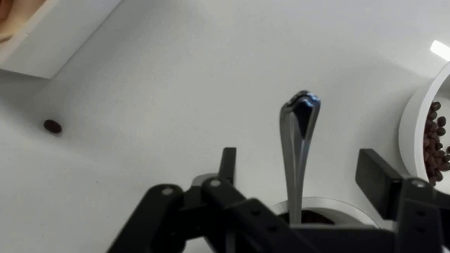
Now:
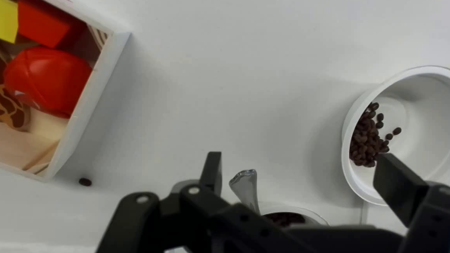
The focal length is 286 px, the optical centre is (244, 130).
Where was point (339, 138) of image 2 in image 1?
[392, 140]
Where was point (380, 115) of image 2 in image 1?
[442, 118]
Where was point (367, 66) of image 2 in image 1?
[427, 56]
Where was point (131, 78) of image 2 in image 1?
[155, 1]
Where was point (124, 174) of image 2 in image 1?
[111, 129]
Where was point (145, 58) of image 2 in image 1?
out of view
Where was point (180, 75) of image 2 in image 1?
[215, 12]
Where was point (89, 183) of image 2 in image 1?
[59, 130]
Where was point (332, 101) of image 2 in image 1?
[386, 90]
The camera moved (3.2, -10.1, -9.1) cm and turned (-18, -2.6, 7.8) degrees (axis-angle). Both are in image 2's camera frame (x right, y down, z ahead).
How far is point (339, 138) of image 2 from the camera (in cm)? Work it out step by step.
Same point in image 1: (392, 140)
Lens distortion: small
Without the rotation = (392, 140) rotated by (18, 2.6, -7.8) degrees = (411, 24)
Shift in y = 24 − 138 = -114 px
Pixels from centre = 24 − 130 = -106 px
Depth = (focal length × move down − pixels from centre × move ahead) / shift = (286 × (-10.1) − (-106) × (-9.1)) / (-114) = (-2888.6 − 964.6) / (-114) = -3853.2 / (-114) = 33.8 cm
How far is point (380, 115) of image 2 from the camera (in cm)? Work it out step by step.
Same point in image 1: (442, 118)
Lens distortion: small
Without the rotation = (442, 118) rotated by (18, 2.6, -7.8) degrees = (469, -10)
Shift in y = -10 − 115 = -125 px
Pixels from centre = -10 − 130 = -140 px
Depth = (focal length × move down − pixels from centre × move ahead) / shift = (286 × (-10.1) − (-140) × (-9.1)) / (-125) = (-2888.6 − 1274) / (-125) = -4162.6 / (-125) = 33.3 cm
